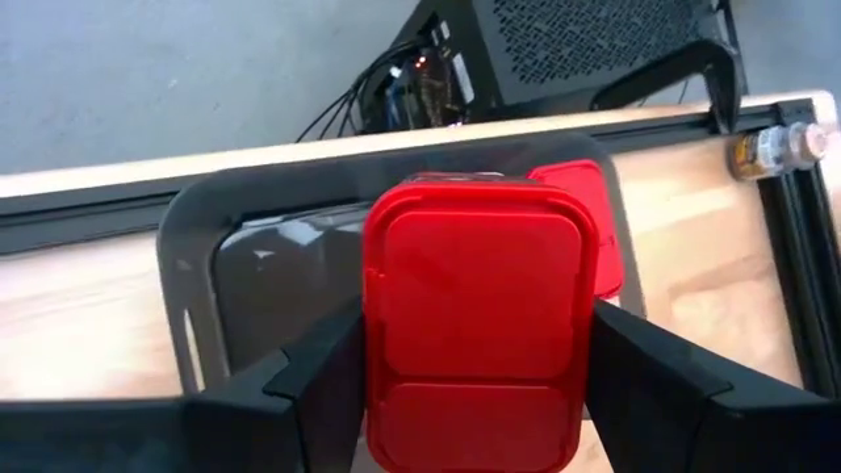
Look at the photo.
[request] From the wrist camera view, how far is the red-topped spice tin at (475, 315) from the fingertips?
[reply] 2.7 centimetres
